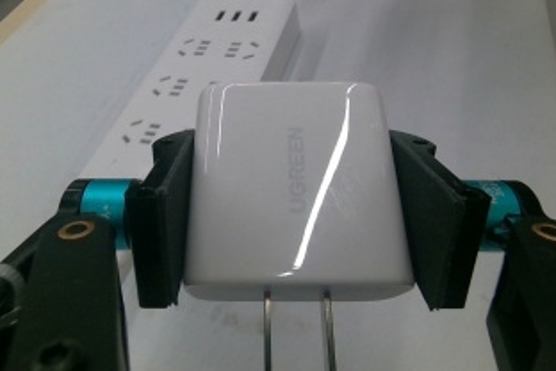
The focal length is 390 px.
Query: I'm trying to tell which is farther from the camera, the power strip at x=232, y=43 or the small white plug adapter at x=294, y=236.
A) the small white plug adapter B) the power strip
Result: B
Query: Planning a pinch grasp on the small white plug adapter at x=294, y=236: how wide is it?
A) 82 millimeters B) 137 millimeters C) 49 millimeters
Result: C
